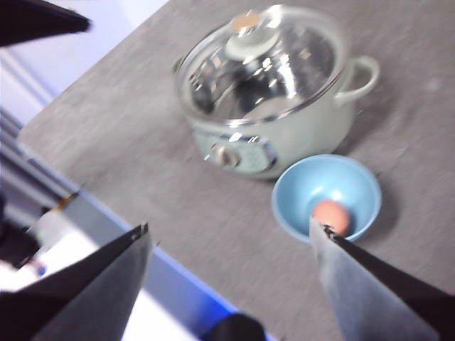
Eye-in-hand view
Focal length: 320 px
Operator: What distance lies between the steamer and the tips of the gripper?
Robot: 436 millimetres.
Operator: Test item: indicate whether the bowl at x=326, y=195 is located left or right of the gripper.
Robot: Right.
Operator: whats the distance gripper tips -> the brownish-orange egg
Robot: 272 millimetres.
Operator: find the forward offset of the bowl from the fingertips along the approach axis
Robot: 267 millimetres.
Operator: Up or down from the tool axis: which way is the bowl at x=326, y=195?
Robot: Down.
